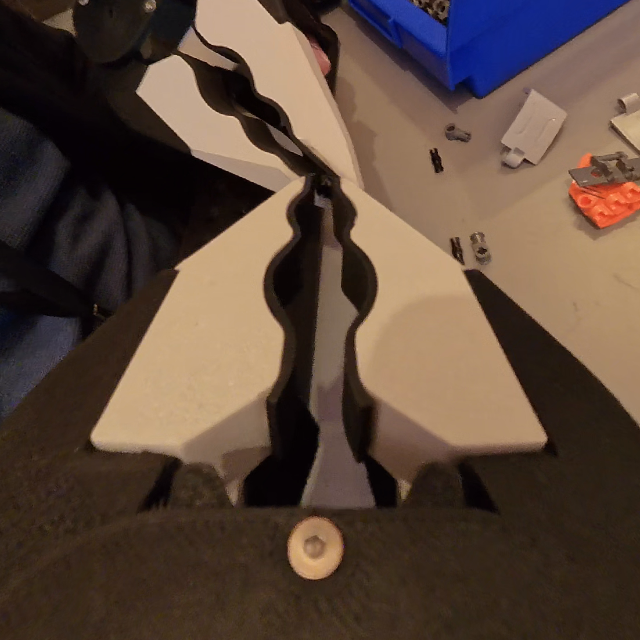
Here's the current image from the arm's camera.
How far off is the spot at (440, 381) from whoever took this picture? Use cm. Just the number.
7.6
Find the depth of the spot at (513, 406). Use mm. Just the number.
73
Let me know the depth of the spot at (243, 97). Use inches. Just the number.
7.6
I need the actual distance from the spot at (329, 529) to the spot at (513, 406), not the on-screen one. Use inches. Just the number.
1.3
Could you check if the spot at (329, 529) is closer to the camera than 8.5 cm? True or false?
True.
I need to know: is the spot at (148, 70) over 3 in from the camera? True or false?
True.
